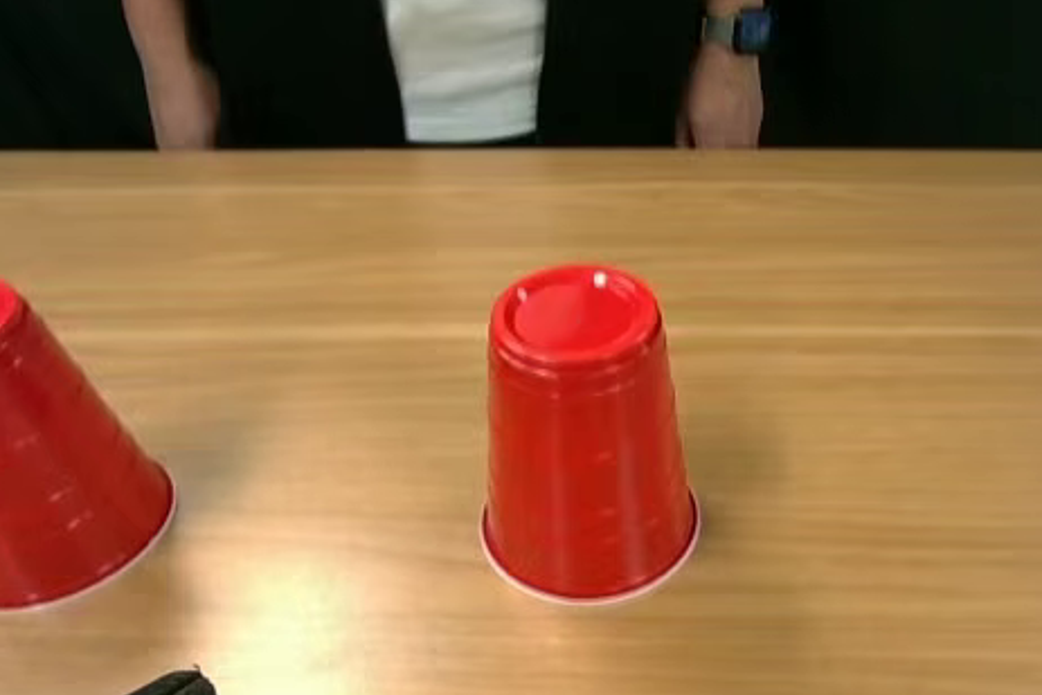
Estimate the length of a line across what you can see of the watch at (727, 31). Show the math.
Physical size ≈ 5.3 cm
Opposite edges: (703, 31), (770, 31)
Apparent size = 770 − 703 = 67 px
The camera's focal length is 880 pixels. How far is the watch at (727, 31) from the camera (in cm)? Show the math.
Depth = focal length × physical size / apparent size = 880 × 5.3 / 67 = 69.6 cm
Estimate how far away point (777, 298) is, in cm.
52.7
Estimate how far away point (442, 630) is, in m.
0.352
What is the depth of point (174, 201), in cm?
62.8
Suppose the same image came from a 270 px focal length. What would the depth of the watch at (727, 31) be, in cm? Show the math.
Depth = focal length × physical size / apparent size = 270 × 5.3 / 67 = 21.4 cm
